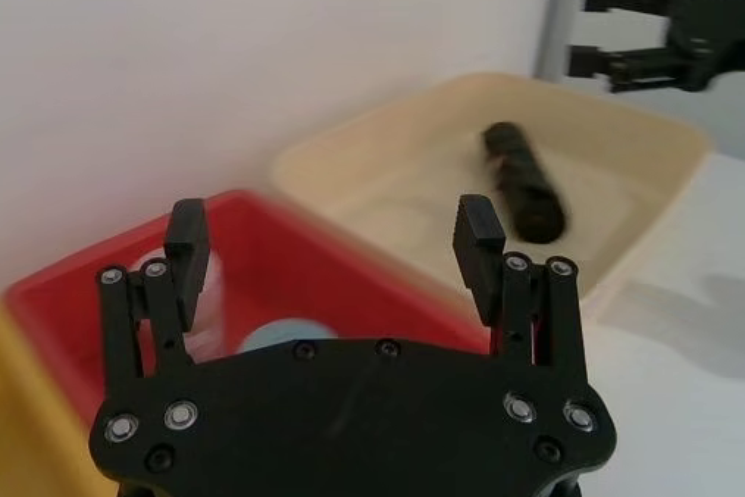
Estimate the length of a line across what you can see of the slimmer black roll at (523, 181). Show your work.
Physical size ≈ 4.5 cm
Edge pixels: (500, 191), (544, 174)
Apparent size = √((544 − 500)² + (191 − 174)²) = 47 px
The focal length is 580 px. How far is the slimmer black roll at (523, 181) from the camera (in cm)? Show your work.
Distance from the camera = focal length × physical size ÷ apparent size = 580 × 4.5 ÷ 47 = 55.5 cm
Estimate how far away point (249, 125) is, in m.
0.489
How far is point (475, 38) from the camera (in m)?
0.704
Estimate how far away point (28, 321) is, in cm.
31.2
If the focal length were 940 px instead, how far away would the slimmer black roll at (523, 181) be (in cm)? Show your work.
Distance from the camera = focal length × physical size ÷ apparent size = 940 × 4.5 ÷ 47 = 90.0 cm
